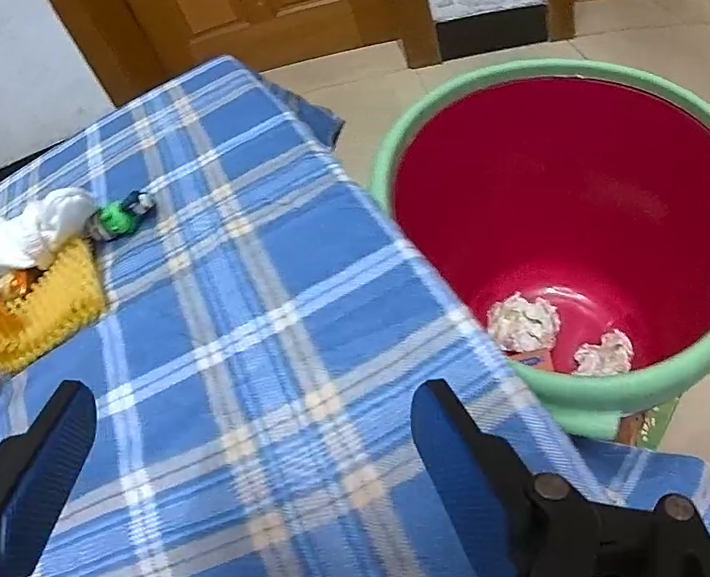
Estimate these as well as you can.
Any idea how far the tablecloth at (250,422) is from the bin at (572,213) in mm? Roughly is fine.
=> 335 mm
I'd like to know the distance between the point at (406,400) and the point at (490,93). Report lengths in mm. Roughly is fine.
=> 240 mm
What is the distance between the camera and the tablecloth at (250,422) in mm? Roughly is fine.
=> 188 mm
Less than 800 mm from the camera: is that where the bin at (572,213) is? (yes/no)
=> yes
